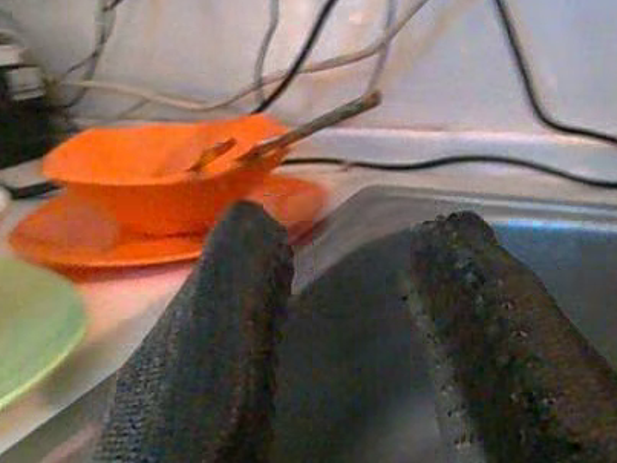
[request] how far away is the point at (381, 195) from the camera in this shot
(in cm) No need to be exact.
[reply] 49 cm
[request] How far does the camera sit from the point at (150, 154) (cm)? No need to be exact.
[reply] 51 cm
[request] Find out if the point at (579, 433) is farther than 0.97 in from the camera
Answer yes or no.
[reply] Yes
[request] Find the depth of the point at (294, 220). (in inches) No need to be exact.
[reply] 17 in
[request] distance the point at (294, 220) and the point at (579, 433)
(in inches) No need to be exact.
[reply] 15 in
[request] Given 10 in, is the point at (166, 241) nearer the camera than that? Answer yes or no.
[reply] No
